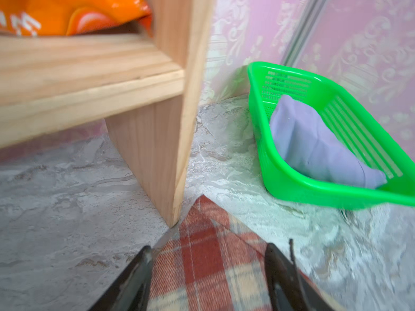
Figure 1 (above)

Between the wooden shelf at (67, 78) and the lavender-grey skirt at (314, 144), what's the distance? about 33.4 cm
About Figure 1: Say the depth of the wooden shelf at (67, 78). about 7.8 cm
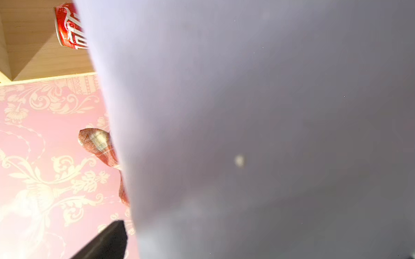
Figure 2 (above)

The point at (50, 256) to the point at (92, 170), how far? about 21.4 cm
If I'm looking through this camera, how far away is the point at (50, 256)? about 70.9 cm
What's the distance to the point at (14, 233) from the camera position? about 68.2 cm
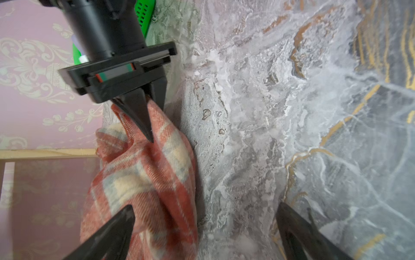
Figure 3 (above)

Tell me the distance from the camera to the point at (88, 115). about 52.1 cm
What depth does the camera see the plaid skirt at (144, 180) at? about 14.5 cm
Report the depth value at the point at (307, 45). about 12.3 cm
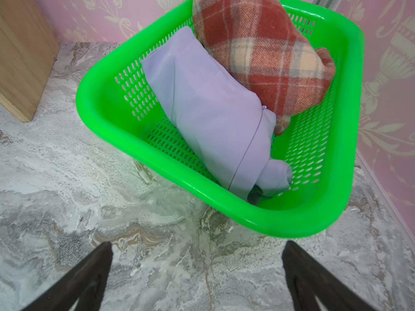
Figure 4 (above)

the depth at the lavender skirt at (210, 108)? about 19.1 cm
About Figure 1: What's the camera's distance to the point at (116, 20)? about 9.8 cm
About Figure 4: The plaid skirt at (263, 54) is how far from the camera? about 24.0 cm
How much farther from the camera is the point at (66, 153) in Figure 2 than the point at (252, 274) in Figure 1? 48.4 cm
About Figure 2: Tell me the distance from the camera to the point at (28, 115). about 69.0 cm
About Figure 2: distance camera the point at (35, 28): about 44.8 cm
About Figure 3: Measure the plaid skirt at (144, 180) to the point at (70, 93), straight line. about 55.1 cm
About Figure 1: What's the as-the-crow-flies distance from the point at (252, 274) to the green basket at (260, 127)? about 19.9 cm
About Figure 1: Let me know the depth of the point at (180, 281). about 22.0 cm
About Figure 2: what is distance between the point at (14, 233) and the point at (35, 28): about 50.1 cm
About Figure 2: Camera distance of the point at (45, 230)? about 70.5 cm
